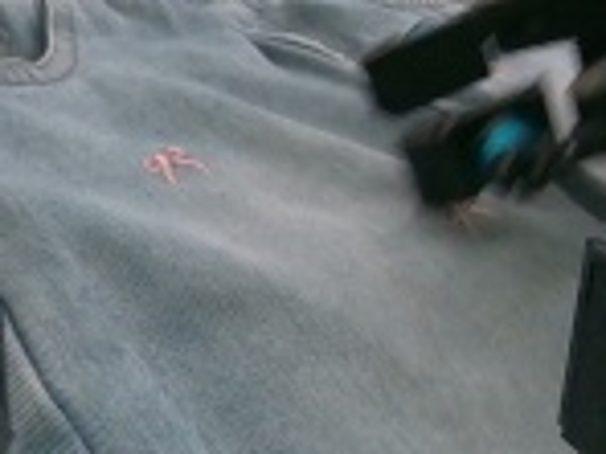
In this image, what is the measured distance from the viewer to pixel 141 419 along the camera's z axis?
17.9 cm

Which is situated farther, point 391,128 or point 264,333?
point 391,128

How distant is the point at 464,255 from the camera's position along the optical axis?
0.269 meters

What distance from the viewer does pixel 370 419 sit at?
202mm

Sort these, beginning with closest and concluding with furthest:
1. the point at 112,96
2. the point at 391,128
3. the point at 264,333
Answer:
1. the point at 264,333
2. the point at 112,96
3. the point at 391,128

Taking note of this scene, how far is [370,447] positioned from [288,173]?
0.339ft

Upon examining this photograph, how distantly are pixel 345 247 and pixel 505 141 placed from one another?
5.3 centimetres

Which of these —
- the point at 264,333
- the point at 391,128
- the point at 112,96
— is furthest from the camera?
the point at 391,128

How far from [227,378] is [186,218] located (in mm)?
54

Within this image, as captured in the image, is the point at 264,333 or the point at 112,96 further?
the point at 112,96

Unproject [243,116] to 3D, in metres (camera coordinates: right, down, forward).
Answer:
(-0.020, -0.035, 0.284)

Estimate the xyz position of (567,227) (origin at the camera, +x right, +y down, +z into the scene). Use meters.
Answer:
(0.085, 0.001, 0.300)

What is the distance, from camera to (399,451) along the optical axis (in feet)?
0.651

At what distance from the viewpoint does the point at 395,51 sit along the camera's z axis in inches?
11.15

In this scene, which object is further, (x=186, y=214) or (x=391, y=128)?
(x=391, y=128)

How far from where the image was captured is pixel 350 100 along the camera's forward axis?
323 mm

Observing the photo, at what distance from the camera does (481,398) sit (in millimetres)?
221

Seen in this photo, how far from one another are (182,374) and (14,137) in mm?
87

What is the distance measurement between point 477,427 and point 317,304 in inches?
1.90

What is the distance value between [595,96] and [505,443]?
0.083 m

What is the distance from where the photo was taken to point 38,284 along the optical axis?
19.5cm

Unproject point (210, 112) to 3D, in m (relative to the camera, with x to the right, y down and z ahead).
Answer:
(-0.030, -0.036, 0.282)

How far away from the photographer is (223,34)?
0.338m
